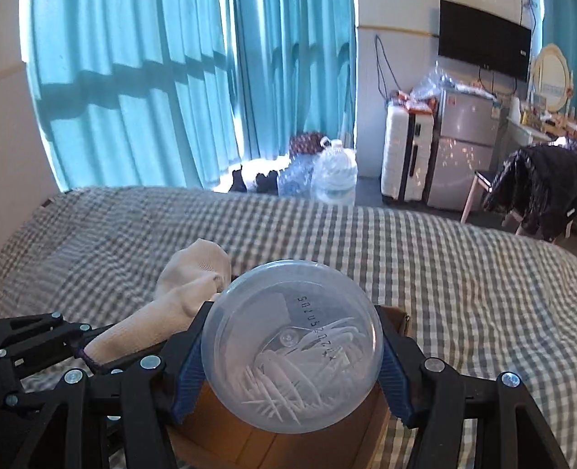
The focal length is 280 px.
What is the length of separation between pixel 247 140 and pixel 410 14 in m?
1.636

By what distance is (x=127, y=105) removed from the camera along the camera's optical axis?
102.2 cm

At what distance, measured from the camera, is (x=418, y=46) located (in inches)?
56.58

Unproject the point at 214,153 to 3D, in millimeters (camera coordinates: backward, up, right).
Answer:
(-1858, 563, -520)

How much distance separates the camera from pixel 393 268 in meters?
0.404

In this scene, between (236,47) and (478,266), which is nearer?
(478,266)

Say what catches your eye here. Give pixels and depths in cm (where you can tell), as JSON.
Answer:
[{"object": "sock", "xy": [184, 298], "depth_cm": 17.1}, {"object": "small fridge", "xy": [466, 157], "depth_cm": 146.1}, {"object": "clear round dental floss jar", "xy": [292, 346]}, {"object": "white suitcase", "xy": [407, 157], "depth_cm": 155.7}]

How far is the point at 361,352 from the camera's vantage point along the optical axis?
0.278 ft

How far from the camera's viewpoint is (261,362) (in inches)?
3.41

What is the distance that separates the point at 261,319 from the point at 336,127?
2204 mm

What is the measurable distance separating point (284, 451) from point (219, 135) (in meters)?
1.969

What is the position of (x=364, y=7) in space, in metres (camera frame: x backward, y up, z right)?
(-1.387, 1.548, 0.509)

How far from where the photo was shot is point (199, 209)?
1.809 ft

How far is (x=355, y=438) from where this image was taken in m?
0.231

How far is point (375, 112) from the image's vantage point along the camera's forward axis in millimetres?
1825

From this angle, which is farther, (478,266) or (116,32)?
(116,32)

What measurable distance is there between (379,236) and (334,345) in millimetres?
398

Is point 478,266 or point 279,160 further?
point 279,160
